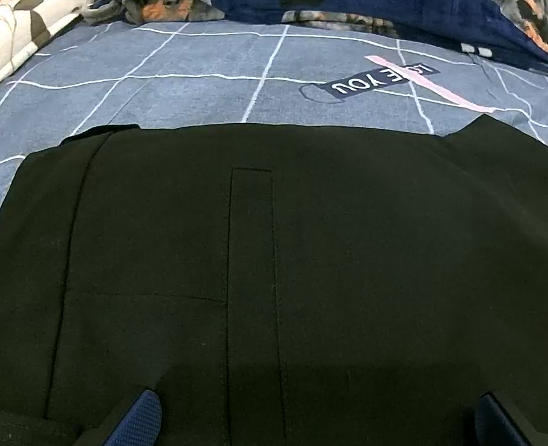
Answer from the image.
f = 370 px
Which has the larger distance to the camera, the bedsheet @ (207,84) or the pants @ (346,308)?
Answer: bedsheet
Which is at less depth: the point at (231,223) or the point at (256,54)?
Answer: point at (231,223)
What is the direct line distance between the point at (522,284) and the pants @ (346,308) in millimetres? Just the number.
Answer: 85
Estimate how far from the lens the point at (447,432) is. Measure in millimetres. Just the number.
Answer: 94
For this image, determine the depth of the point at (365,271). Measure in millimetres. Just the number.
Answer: 133
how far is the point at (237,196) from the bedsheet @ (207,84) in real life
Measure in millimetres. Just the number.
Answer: 166
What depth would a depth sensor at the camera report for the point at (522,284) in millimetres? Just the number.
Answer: 135
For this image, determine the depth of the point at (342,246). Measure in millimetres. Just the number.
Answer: 139
